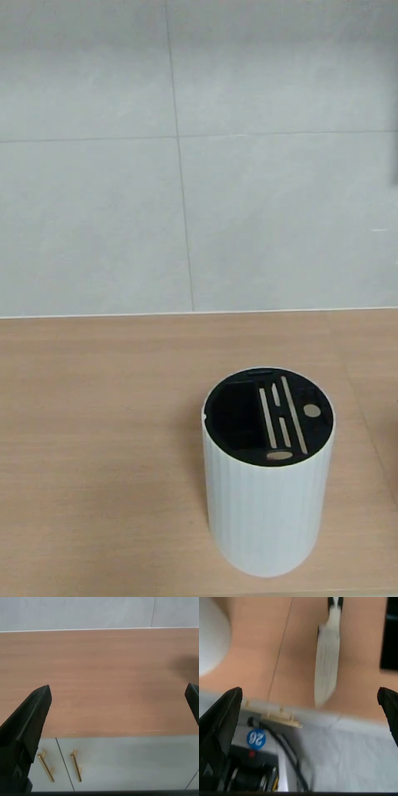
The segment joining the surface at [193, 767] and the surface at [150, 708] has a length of 27.8 cm.
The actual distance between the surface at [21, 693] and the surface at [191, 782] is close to 66.1 cm.
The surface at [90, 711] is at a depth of 43.8 cm.
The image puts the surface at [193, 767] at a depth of 53.9 cm.
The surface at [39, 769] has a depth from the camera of 52.1 cm.
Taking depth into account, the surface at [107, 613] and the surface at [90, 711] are 54.8 cm apart.
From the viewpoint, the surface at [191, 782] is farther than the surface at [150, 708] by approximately 19.8 cm.
